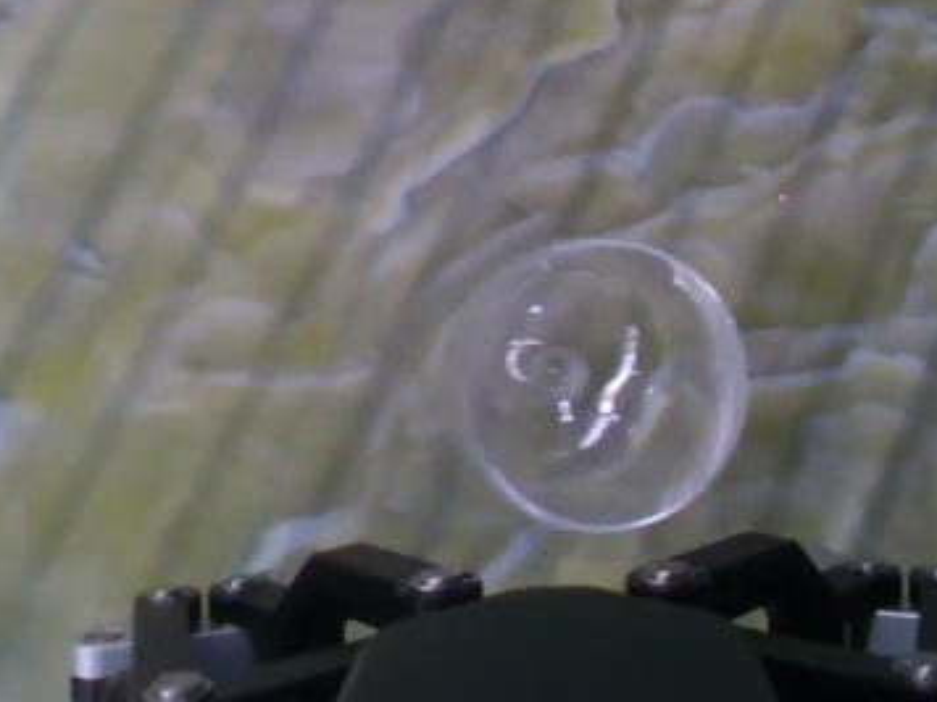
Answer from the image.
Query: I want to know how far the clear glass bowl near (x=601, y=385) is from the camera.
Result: About 17.3 inches
